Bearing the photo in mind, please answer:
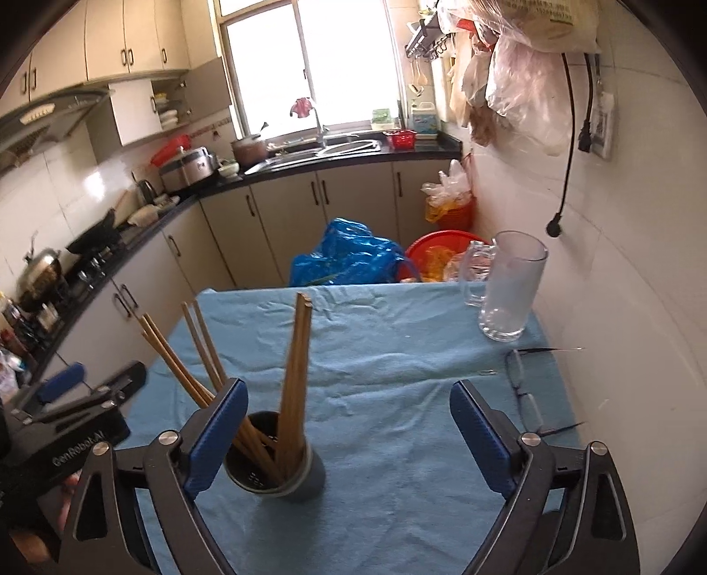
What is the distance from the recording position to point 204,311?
0.530 meters

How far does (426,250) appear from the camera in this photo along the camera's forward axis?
2.728 ft

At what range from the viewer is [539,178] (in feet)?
1.559

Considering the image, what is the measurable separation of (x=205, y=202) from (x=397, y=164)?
108.1cm

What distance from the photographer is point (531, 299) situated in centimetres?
32.1

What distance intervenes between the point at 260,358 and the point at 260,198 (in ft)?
3.805

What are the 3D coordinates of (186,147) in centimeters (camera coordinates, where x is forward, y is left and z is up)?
(140.9, 113.1, 110.1)

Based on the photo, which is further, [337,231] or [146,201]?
[146,201]

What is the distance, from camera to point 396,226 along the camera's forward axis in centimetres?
136.1

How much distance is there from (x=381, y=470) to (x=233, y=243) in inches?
61.70

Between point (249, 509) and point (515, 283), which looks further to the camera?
point (515, 283)

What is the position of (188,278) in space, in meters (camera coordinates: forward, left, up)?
(1.282, 0.864, 0.148)

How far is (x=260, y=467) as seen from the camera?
22.2cm

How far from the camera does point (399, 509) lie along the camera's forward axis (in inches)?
9.00

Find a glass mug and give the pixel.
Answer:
[508, 287]

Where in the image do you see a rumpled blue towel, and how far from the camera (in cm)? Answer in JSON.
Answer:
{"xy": [397, 367], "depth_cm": 37.0}

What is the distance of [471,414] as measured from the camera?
0.094 m

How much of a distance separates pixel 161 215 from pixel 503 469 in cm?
154.0

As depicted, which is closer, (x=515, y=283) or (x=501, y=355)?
(x=515, y=283)
